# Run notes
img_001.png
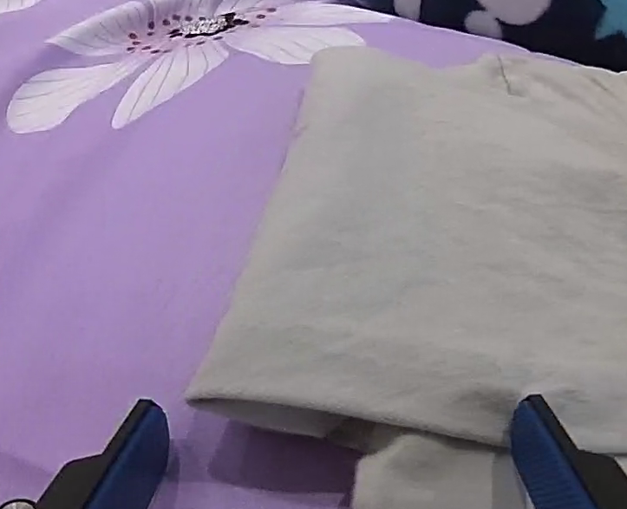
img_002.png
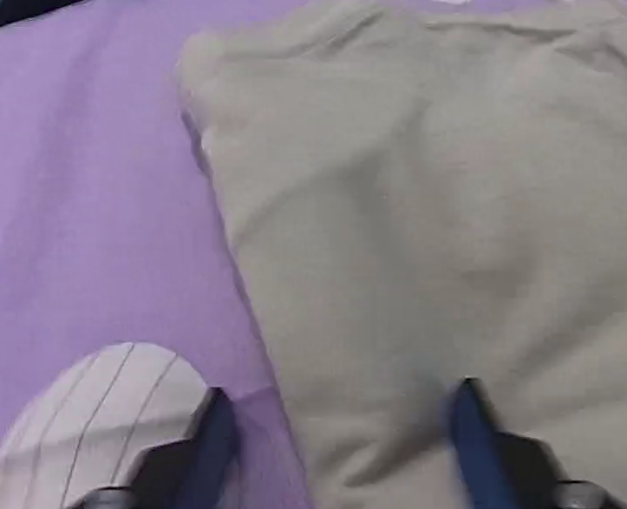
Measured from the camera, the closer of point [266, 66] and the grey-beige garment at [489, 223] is the grey-beige garment at [489, 223].
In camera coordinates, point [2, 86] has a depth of 0.204 m.
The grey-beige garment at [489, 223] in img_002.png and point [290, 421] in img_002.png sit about 0.082 m from each other.
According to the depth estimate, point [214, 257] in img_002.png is 0.145 m from the camera.
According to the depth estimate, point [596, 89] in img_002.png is 0.193 m from the camera.
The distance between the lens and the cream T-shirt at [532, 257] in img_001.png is 0.148 m.
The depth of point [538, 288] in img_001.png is 0.140 m.
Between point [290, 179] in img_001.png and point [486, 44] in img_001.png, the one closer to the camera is point [290, 179] in img_001.png.
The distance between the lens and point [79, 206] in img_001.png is 0.183 m.
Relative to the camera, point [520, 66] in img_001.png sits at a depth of 0.241 m.
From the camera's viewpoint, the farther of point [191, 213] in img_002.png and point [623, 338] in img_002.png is point [191, 213] in img_002.png.
